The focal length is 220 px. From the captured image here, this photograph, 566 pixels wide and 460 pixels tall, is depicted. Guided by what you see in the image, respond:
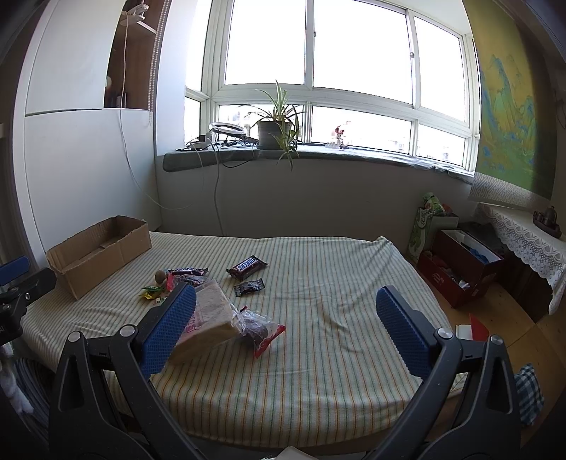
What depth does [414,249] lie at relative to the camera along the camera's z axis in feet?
2.921

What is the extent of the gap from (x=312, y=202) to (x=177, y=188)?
565 millimetres

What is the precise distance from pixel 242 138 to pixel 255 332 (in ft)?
3.787

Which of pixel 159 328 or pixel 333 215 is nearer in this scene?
pixel 159 328

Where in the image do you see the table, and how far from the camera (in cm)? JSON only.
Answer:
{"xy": [336, 283], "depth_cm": 37.5}

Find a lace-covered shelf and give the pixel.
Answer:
(523, 233)

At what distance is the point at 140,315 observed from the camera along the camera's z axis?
263 millimetres

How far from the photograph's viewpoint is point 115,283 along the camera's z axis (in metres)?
0.319

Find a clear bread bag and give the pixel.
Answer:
(209, 318)

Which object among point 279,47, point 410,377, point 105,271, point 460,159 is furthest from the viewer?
point 460,159

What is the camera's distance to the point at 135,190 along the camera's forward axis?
2.251ft

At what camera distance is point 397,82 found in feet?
4.282

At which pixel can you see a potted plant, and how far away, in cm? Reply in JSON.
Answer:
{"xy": [276, 130], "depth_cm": 78.4}

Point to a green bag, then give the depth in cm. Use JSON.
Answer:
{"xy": [434, 204], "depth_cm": 77.7}

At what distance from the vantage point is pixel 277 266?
0.423 m

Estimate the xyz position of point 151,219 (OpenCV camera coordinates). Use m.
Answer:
(-0.571, -0.017, 0.811)

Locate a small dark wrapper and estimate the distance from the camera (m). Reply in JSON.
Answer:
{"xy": [250, 287], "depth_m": 0.350}

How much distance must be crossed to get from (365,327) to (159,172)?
92.5cm

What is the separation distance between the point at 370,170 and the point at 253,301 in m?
0.707

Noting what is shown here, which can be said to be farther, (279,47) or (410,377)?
(279,47)

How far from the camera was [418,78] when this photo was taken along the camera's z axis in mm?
1235

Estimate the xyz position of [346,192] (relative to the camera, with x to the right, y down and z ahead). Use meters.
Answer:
(0.250, -0.123, 0.842)

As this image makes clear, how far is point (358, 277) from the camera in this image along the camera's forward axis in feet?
1.278
